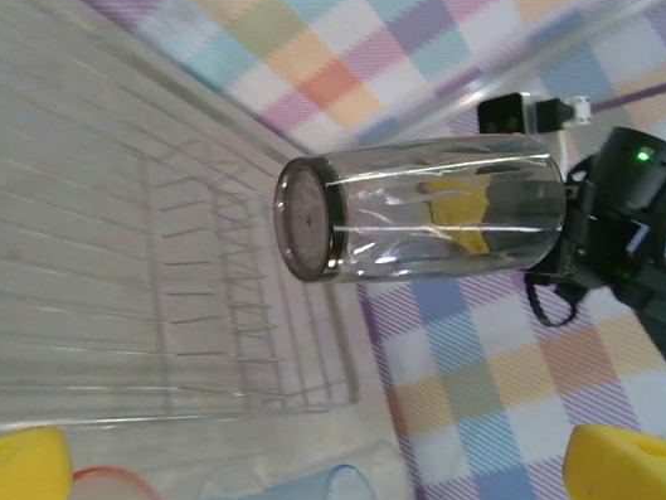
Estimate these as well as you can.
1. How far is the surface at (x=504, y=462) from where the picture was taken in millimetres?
803 mm
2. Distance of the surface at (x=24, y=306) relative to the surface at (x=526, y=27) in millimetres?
872 mm
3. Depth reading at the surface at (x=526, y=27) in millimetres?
870 mm
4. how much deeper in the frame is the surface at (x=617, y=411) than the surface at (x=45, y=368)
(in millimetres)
387 mm
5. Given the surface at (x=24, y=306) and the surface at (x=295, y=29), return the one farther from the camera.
the surface at (x=295, y=29)
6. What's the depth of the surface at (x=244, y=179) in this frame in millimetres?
730 mm
